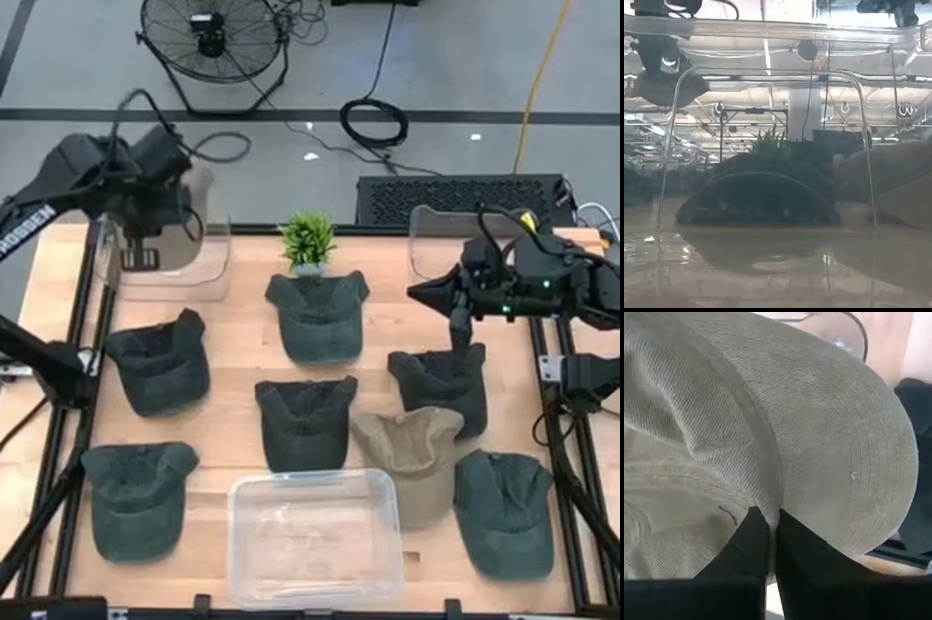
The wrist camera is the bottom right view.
Q1. Tell me the distance between the tan hat at 746,432 and the spot at pixel 841,419. Measure in m. Answer in JSON.
A1. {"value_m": 0.042}

Q2. How much is the distance from the spot at pixel 645,519 to the spot at pixel 780,468? Measure in m. Answer in JSON.
A2. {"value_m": 0.095}

Q3. How far is the spot at pixel 780,468 from where the picture was taken? Measure in m. Answer in JSON.
A3. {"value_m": 0.124}

Q4. distance from the spot at pixel 739,356 to the spot at pixel 662,355? Measure in m. Answer in JSON.
A4. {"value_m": 0.033}

Q5. distance from the spot at pixel 922,392 to the spot at pixel 763,459? Measure in m. Answer in JSON.
A5. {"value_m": 0.225}

Q6. How much extra depth does the spot at pixel 922,392 have over the tan hat at 746,432? Measure in m. Answer in JSON.
A6. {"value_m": 0.165}

Q7. am i right that the spot at pixel 645,519 is further from camera than the spot at pixel 841,419
Answer in JSON.
A7. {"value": true}

